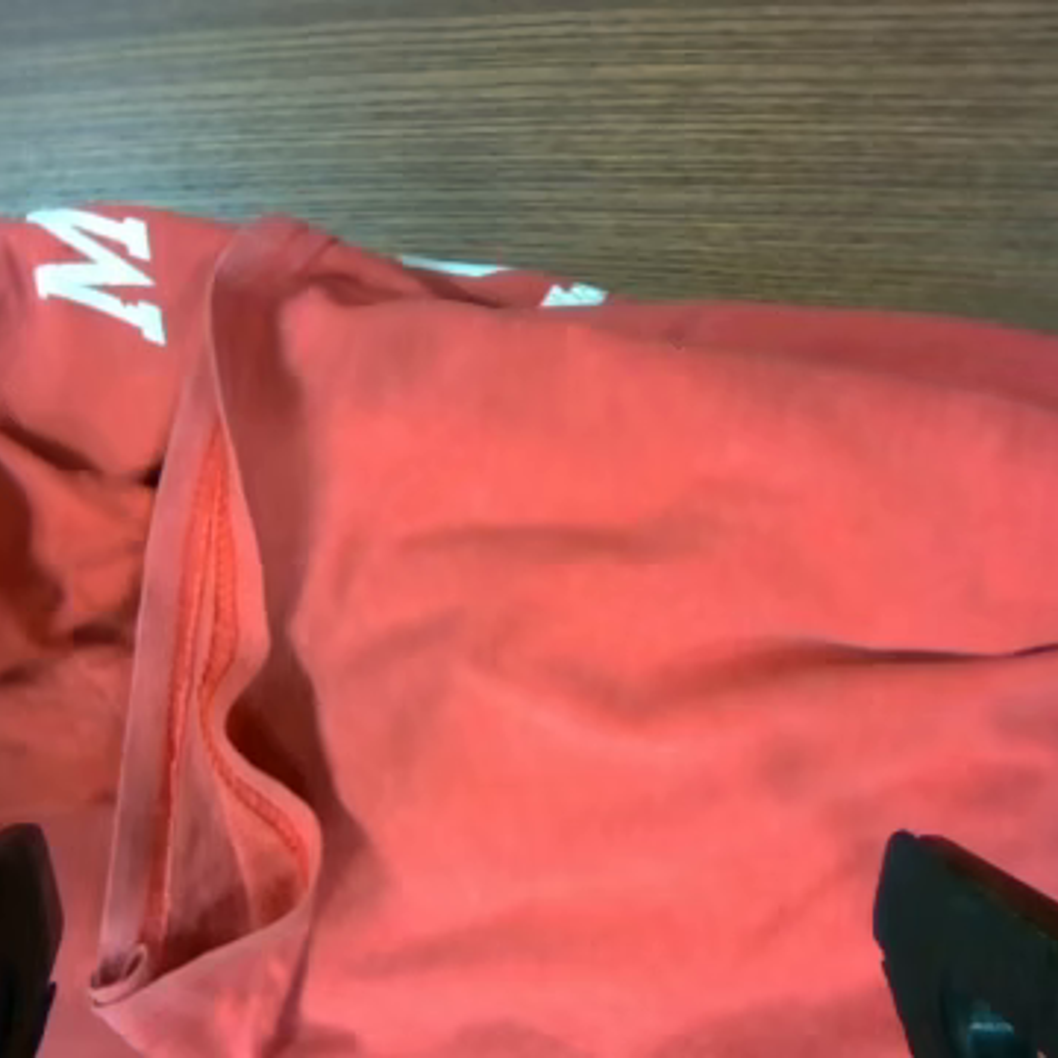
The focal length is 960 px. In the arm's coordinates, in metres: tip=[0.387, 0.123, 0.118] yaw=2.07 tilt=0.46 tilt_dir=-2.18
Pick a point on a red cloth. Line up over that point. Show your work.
Red cloth: at (624, 598)
Where the gripper would land: (600, 685)
Error right in the image ~ 0.005 m
Error up in the image ~ 0.018 m
Image right, in the arm's axes = (cos(yaw), sin(yaw)) = (cos(2.07), sin(2.07)) = (-0.479, 0.878)
Image up, in the arm's axes = (-sin(yaw), cos(yaw)) = (-0.878, -0.479)
Move = error right * image right + error up * image up = 0.005 * (-0.479, 0.878) + 0.018 * (-0.878, -0.479) = (-0.018, -0.004) m
Goal = tip + move = (0.387, 0.123) + (-0.018, -0.004) = (0.369, 0.119) m
Length of the move = sqrt((-0.018)**2 + (-0.004)**2) = 0.018 m
Lined up before the move (within 0.02 m)? 0.018 < 0.02, so yes
